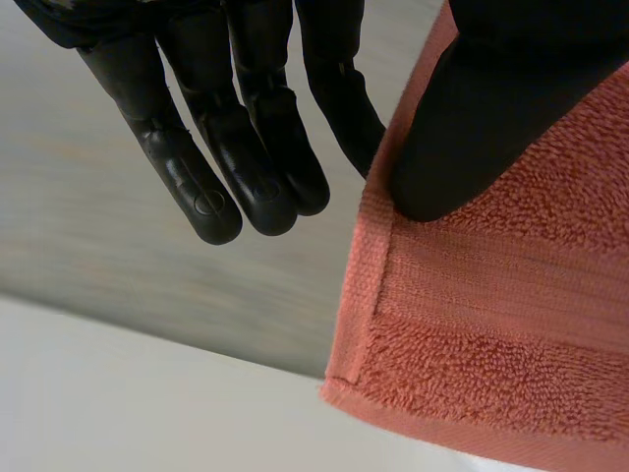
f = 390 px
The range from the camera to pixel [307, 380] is 0.557 m.
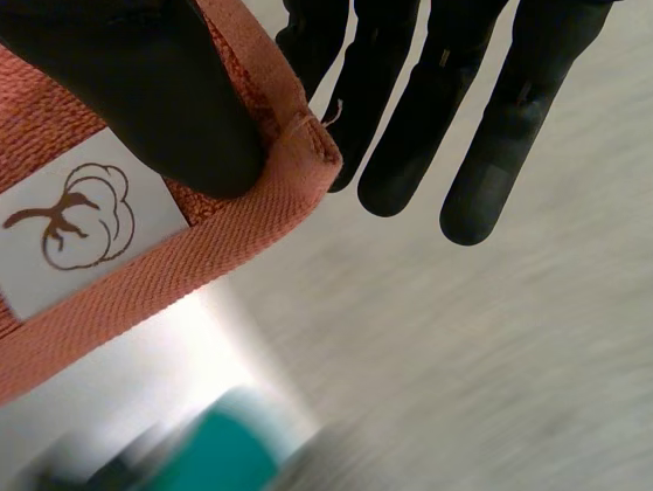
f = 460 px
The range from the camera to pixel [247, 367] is 0.565 m.
